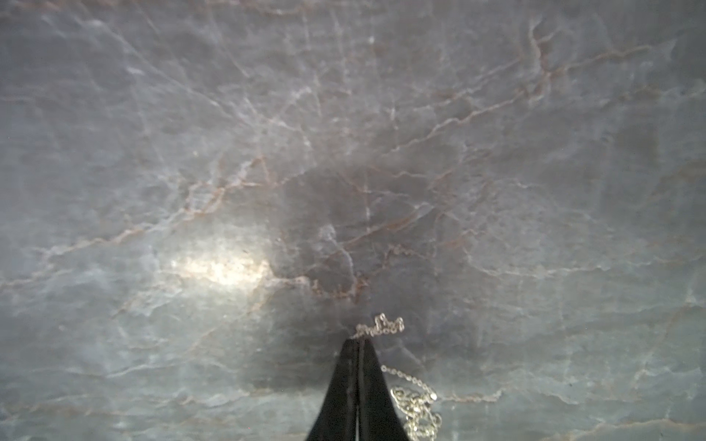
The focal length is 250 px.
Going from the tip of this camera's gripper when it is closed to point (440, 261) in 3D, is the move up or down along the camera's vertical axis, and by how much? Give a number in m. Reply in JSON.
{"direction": "up", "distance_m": 0.034}

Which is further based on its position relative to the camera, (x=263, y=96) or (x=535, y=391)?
(x=535, y=391)

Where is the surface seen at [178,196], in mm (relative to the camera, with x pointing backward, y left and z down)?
(-80, 57, -5)

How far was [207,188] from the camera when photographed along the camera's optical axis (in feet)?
0.262

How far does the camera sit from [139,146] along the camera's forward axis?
0.248 ft

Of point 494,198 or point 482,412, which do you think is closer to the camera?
point 494,198

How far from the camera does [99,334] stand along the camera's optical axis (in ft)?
0.288

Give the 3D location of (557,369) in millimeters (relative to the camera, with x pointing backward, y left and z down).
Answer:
(-108, -89, 64)

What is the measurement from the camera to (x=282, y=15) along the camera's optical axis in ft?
0.232

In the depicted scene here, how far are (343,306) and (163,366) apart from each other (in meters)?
0.071

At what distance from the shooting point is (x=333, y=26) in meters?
0.072

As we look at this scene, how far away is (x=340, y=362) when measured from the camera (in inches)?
3.11

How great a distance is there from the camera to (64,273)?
0.082 metres

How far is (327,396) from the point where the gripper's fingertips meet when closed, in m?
0.030

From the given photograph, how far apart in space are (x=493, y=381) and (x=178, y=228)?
0.448 feet

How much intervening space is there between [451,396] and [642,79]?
13.1 centimetres

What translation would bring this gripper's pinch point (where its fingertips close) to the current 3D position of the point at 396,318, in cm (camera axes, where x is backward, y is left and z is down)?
(-0.1, -1.6, -1.3)

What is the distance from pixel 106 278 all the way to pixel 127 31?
7.3 centimetres

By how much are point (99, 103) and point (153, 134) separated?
0.052 ft

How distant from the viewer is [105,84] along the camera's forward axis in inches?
2.80

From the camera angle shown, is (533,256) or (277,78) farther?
(533,256)

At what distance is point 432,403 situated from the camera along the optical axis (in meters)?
0.107

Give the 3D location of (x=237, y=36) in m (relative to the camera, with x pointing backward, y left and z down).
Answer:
(-0.071, 0.034, -0.048)

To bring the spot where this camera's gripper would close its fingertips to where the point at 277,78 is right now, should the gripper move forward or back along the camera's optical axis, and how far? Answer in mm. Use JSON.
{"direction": "back", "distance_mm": 21}

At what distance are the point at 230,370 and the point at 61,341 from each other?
5.8cm
